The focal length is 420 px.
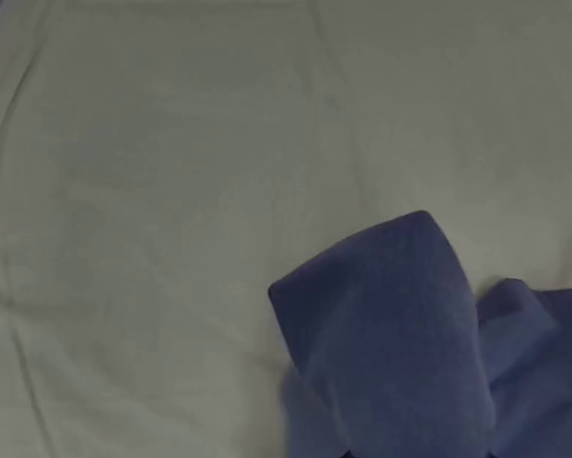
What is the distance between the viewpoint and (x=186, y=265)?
0.314m

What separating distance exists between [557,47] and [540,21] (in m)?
0.056

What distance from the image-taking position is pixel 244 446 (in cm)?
23.8

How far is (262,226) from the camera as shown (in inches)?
12.30

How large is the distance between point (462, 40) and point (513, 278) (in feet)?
0.888

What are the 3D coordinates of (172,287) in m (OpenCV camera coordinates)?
(-0.086, 0.042, 0.308)

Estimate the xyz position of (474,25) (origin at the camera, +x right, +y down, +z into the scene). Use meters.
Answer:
(0.188, -0.227, 0.386)

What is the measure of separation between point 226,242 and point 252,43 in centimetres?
24.8

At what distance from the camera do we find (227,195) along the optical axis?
0.336 meters

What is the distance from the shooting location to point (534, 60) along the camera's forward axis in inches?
13.41

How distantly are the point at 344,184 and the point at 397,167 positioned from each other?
43mm

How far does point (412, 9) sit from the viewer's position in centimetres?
42.2

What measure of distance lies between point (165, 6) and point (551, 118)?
1.755 ft

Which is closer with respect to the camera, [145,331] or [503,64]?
[145,331]

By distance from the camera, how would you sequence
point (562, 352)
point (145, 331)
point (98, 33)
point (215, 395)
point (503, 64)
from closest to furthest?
point (562, 352) → point (215, 395) → point (145, 331) → point (503, 64) → point (98, 33)

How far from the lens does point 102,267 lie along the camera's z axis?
0.338 meters

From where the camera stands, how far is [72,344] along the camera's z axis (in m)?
0.311

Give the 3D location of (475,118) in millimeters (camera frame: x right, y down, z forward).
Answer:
(153, -96, 316)

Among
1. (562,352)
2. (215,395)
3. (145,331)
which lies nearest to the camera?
(562,352)

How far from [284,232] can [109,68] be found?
1.205 ft

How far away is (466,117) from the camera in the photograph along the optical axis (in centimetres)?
31.9

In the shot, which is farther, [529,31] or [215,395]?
[529,31]

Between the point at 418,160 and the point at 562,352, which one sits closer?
the point at 562,352
